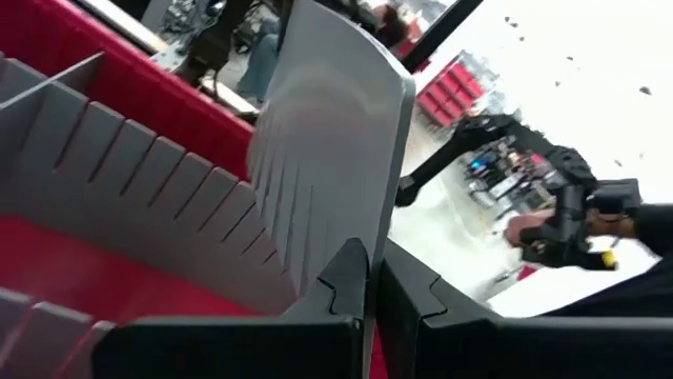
- pixel (57, 47) distance to camera: 14 inches
- distance from camera to pixel (394, 302): 3 inches
- distance camera to pixel (129, 250): 16 inches
- pixel (196, 272) distance to camera: 17 inches
